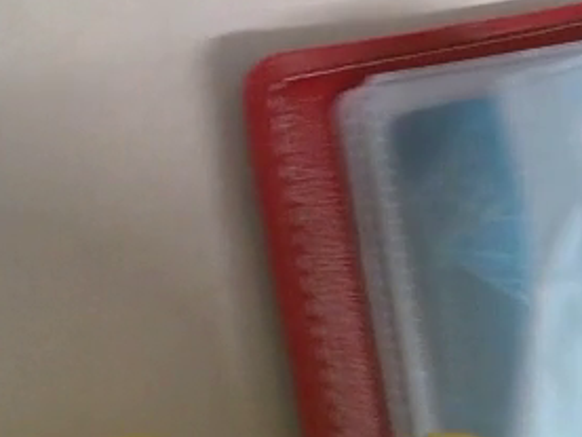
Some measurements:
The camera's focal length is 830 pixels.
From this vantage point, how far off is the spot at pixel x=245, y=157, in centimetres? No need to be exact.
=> Roughly 11 centimetres.
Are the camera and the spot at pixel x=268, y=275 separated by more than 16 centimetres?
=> No.
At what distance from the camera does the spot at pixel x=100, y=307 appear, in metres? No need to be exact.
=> Roughly 0.11 metres.
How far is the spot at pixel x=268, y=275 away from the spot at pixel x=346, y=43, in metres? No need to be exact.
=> Roughly 0.03 metres.
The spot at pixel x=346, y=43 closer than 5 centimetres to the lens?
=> No.
